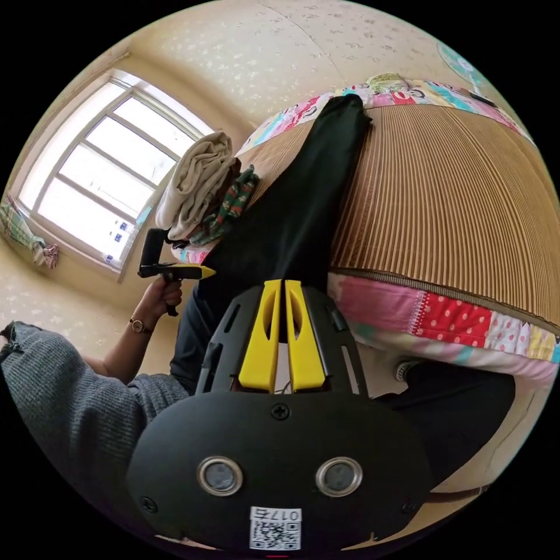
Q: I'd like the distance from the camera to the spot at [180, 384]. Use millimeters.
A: 246 mm or so.
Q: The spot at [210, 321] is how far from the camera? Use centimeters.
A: The spot at [210, 321] sits about 35.9 cm away.
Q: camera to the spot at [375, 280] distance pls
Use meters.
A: Maybe 0.171 m.
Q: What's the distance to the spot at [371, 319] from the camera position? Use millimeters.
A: Depth: 176 mm.
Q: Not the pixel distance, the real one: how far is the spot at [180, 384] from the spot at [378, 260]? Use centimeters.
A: It comes to 38.8 cm.
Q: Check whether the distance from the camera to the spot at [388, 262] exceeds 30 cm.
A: no
